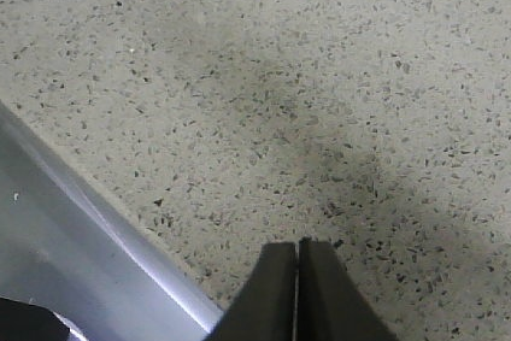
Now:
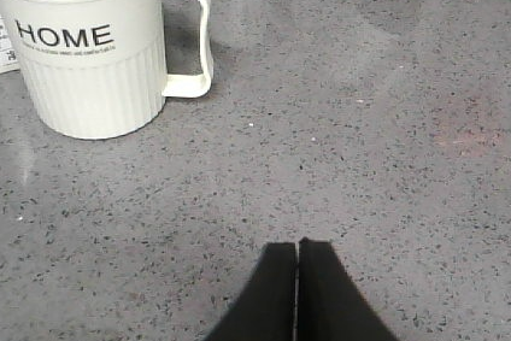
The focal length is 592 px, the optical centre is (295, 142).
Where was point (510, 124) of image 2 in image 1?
out of view
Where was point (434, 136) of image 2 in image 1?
out of view
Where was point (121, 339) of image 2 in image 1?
[280, 74]
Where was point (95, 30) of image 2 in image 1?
out of view
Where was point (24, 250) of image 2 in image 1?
out of view
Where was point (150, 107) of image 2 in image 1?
out of view
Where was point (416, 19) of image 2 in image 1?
out of view
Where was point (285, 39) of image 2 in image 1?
out of view
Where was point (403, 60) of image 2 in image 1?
out of view
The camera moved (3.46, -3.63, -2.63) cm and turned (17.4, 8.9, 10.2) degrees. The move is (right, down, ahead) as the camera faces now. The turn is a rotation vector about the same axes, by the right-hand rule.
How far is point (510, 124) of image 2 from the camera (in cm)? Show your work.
Same point in image 1: out of view, so can't triangulate
Depth ≈ 37.7 cm
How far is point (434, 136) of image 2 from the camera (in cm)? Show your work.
Same point in image 1: out of view, so can't triangulate
Depth ≈ 36.4 cm
